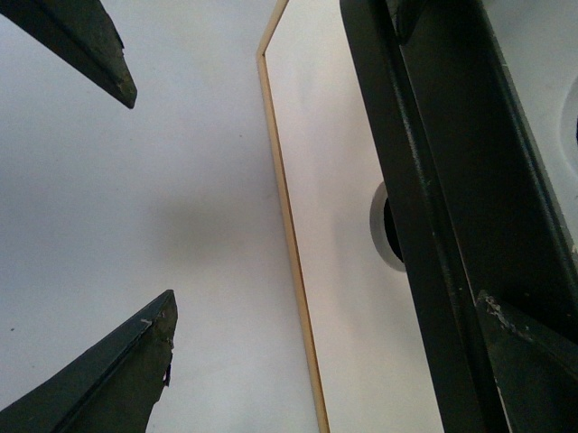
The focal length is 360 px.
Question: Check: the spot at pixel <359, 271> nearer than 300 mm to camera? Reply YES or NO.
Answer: YES.

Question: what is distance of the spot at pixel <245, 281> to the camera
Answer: 229 mm.

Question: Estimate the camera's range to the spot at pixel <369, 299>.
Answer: 161 mm.

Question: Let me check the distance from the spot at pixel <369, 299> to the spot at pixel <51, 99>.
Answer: 219 mm.

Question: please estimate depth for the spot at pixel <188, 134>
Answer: 243 mm.

